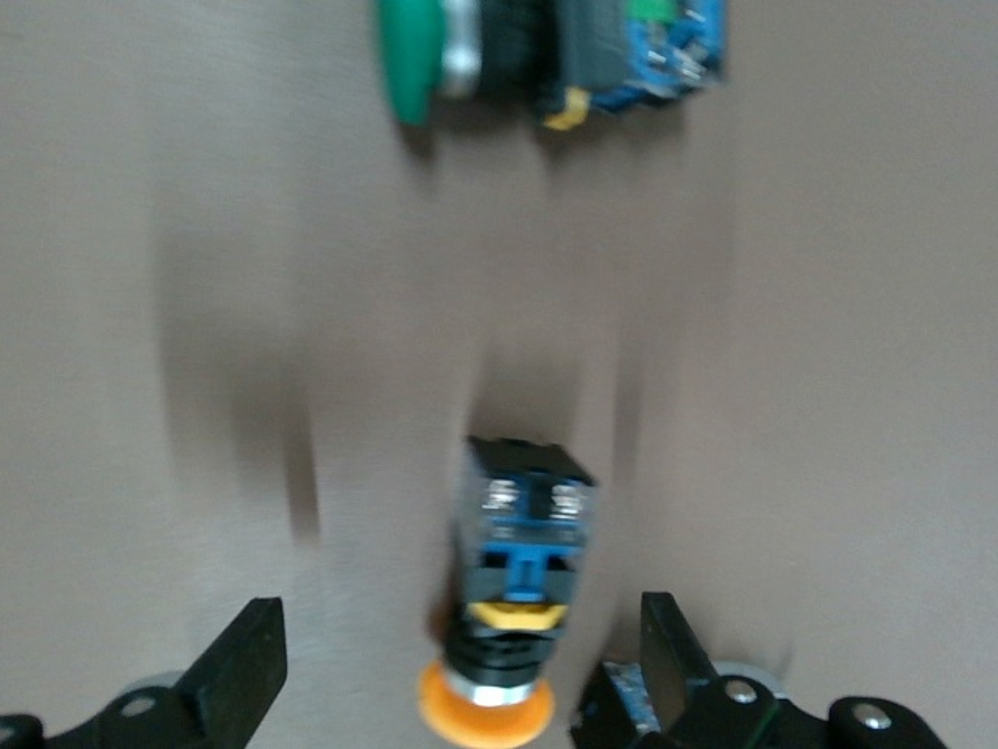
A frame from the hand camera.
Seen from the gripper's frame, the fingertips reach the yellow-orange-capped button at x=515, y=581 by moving 13 millimetres to the right, 13 millimetres up and 12 millimetres back.
